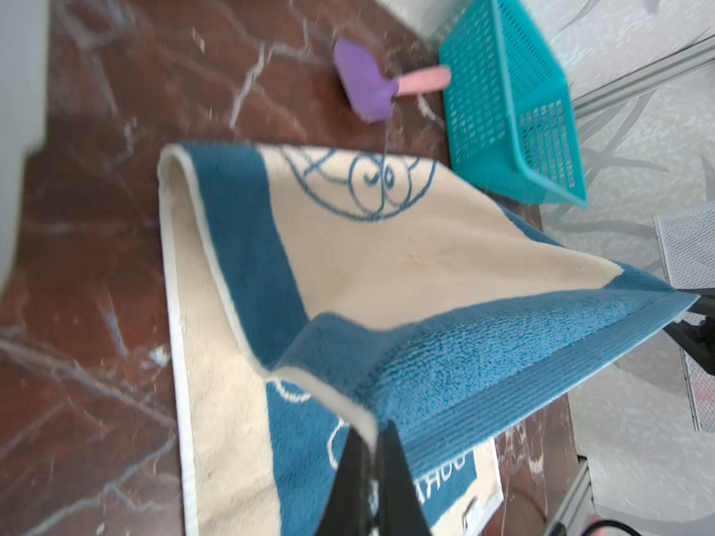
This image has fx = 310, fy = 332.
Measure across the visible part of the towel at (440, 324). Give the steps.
Real size ≈ 37.6 cm
Opposite edges: (171, 344), (688, 306)
Size in the image = √((688 - 171)² + (344 - 306)²) = 518 px
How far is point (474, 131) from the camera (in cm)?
40.4
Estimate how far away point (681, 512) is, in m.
0.582
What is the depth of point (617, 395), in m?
0.653
